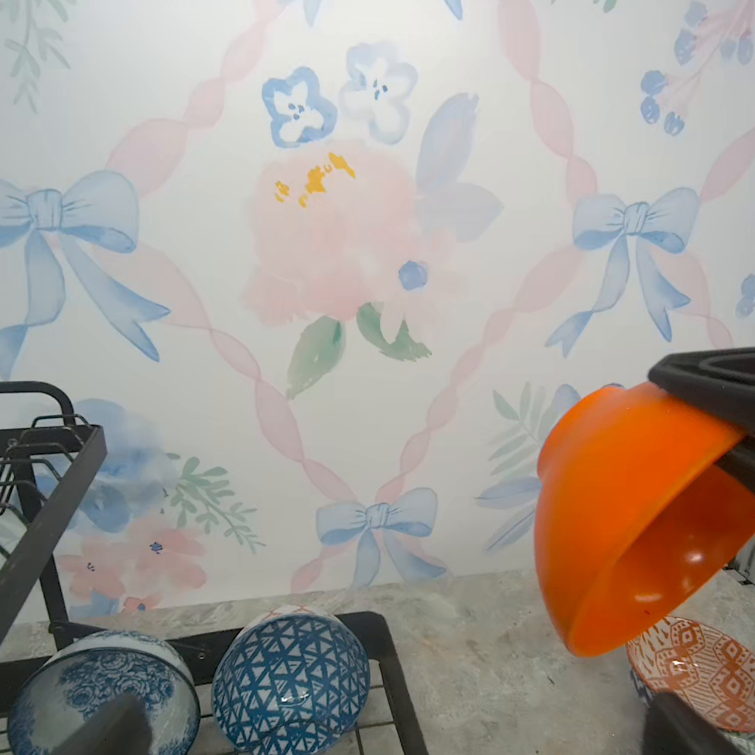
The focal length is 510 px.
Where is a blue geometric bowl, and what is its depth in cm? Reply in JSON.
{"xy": [293, 677], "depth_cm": 39.9}
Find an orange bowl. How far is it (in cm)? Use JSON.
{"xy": [643, 518], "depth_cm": 14.0}
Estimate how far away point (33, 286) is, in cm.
44.6
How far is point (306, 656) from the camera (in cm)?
39.4
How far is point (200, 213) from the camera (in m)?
0.456
